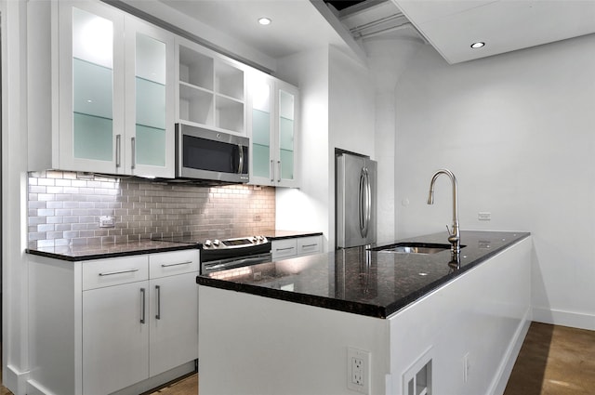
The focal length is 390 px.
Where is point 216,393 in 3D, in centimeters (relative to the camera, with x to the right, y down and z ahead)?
(-30, 73, 143)

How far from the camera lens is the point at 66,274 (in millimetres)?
2145

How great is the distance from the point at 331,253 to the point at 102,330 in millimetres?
1390

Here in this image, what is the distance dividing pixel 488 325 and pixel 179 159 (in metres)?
2.40

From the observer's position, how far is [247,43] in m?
4.09

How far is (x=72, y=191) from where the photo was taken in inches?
105

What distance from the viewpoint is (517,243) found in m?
3.29

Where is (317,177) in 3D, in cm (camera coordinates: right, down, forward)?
(22, -22, 423)

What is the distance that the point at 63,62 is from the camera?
7.70 feet

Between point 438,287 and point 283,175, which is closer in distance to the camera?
point 438,287

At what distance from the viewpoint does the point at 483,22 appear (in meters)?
3.47

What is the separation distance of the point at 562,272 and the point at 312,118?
10.2 feet

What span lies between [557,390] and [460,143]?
285 cm

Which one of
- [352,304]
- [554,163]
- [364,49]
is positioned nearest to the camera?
[352,304]

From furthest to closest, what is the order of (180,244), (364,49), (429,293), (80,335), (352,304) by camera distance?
(364,49) → (180,244) → (80,335) → (429,293) → (352,304)

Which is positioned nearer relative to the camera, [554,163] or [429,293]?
[429,293]

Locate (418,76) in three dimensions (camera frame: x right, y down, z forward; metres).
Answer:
(1.55, -1.55, 4.95)

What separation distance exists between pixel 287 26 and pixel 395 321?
3.30 metres

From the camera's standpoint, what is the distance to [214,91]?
11.0ft

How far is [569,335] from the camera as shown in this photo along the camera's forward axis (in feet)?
12.2

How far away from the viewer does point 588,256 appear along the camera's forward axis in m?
3.92

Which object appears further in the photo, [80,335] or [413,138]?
[413,138]

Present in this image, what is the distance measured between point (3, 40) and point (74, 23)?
521 millimetres
